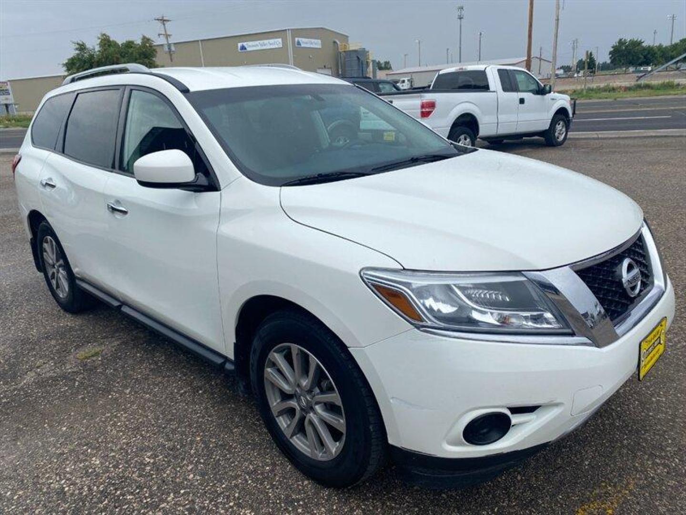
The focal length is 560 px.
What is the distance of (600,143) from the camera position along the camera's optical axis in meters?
12.9

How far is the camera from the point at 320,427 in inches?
90.4

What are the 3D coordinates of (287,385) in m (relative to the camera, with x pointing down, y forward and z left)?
(0.55, 2.40, 0.24)

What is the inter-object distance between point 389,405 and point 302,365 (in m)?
0.49

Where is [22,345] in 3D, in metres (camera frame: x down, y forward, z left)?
(0.64, 4.04, 2.32)

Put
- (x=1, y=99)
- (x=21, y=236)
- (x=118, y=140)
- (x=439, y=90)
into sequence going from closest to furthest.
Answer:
1. (x=118, y=140)
2. (x=21, y=236)
3. (x=439, y=90)
4. (x=1, y=99)

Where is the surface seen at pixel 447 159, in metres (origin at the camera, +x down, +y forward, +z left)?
(-0.54, 3.11, -0.58)

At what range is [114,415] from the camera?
3.08 metres

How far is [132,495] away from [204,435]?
480 millimetres

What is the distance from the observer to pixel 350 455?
7.07 feet

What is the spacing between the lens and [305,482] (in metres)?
2.46

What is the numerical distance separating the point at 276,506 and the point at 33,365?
2.27 meters

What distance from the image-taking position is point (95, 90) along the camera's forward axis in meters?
3.80

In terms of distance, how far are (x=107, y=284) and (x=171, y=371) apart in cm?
68

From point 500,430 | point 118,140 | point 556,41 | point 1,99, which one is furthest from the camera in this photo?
point 1,99

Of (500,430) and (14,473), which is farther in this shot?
(14,473)

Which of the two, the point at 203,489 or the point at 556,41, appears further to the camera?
the point at 556,41

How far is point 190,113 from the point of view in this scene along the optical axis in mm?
2801

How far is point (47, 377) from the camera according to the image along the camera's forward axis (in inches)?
140

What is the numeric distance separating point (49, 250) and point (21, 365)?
1.07 metres

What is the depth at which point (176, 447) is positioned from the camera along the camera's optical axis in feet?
9.11

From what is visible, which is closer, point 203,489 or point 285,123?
point 203,489

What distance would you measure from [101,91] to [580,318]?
3277 mm
